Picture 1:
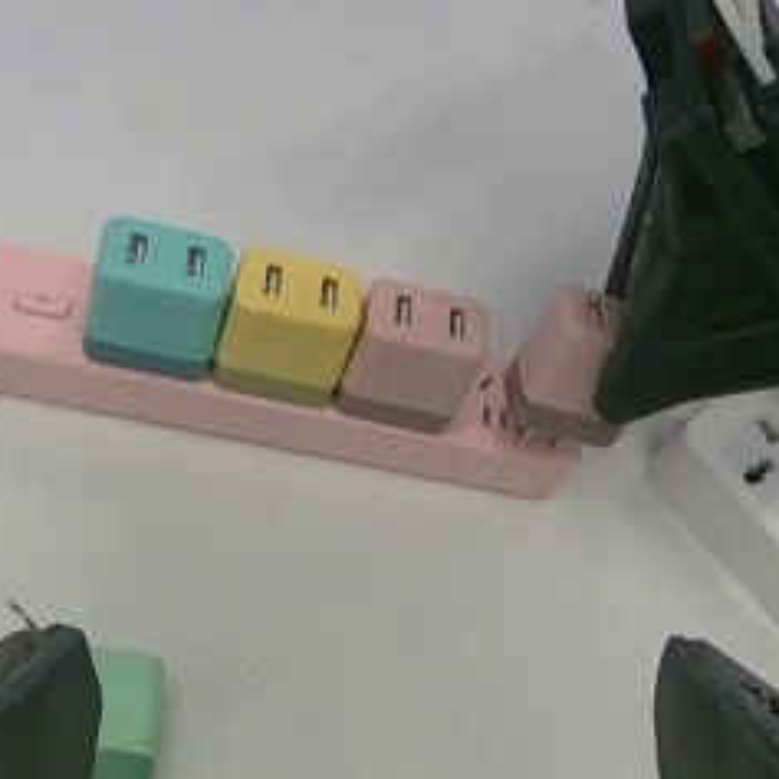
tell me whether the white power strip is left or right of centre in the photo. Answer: right
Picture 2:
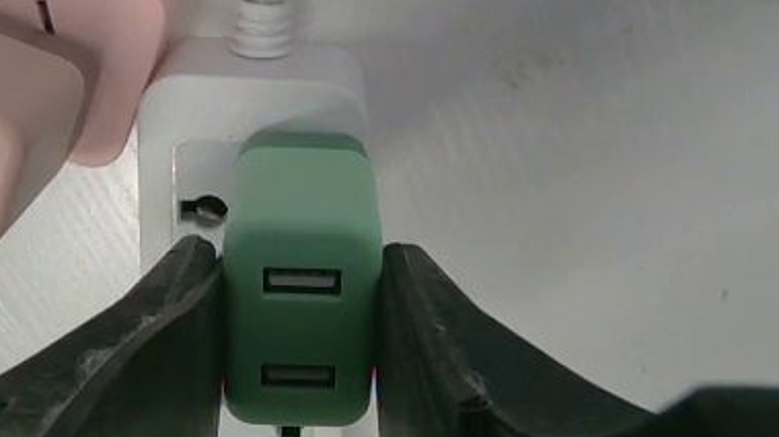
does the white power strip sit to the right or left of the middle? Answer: left
